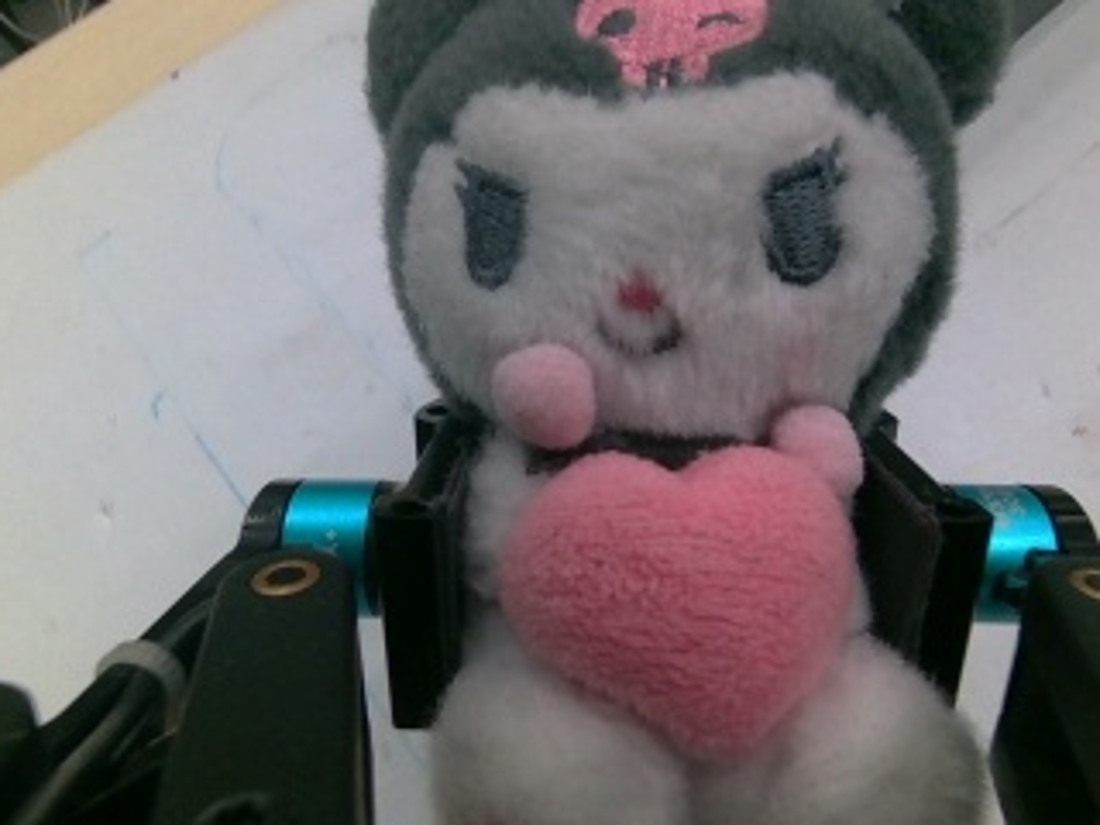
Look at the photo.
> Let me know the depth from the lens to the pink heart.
5.3cm
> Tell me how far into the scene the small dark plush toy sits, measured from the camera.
5.9cm
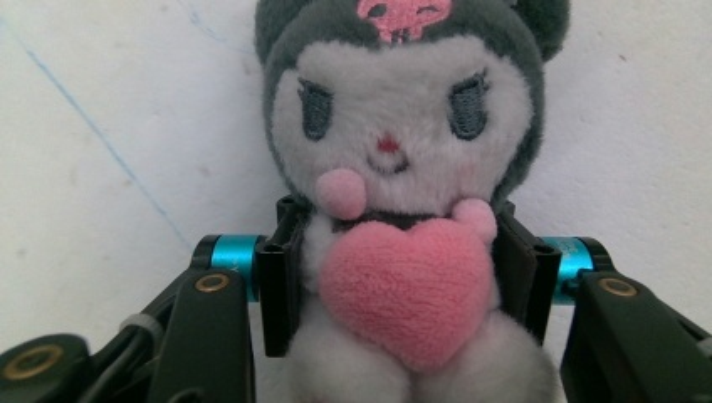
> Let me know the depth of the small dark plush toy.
5.8cm
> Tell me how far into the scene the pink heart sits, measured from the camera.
5.5cm
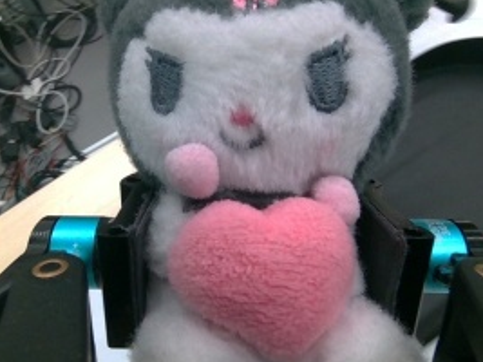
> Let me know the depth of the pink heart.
5.2cm
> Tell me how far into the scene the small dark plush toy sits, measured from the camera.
5.8cm
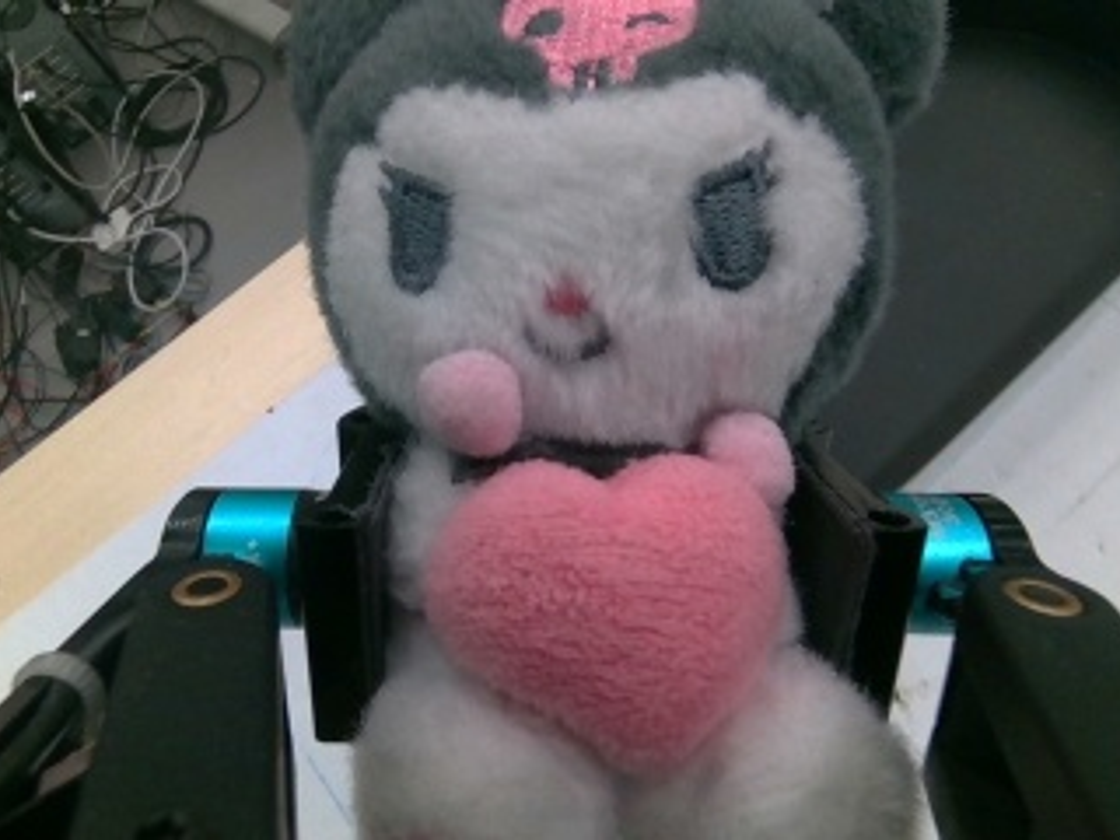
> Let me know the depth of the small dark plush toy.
6.0cm
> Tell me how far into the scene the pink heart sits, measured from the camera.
5.3cm
